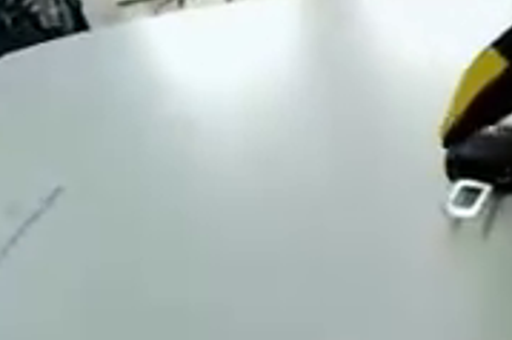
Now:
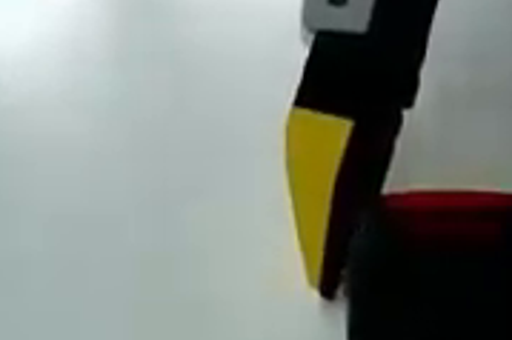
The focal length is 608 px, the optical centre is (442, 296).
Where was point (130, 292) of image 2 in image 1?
[224, 310]
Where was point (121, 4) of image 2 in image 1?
[279, 110]
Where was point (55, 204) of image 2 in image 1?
[196, 244]
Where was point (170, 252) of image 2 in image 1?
[255, 294]
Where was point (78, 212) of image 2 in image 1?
[209, 254]
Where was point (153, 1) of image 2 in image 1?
[301, 115]
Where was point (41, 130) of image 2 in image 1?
[200, 191]
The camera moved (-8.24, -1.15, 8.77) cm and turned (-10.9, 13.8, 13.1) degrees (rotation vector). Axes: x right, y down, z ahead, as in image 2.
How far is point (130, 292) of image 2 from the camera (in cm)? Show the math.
In image 1: (224, 310)
Lens distortion: too large to triangulate
Depth by eye ≈ 17.6 cm
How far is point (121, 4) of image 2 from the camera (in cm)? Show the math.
In image 1: (279, 110)
Lens distortion: too large to triangulate
Depth by eye ≈ 29.0 cm
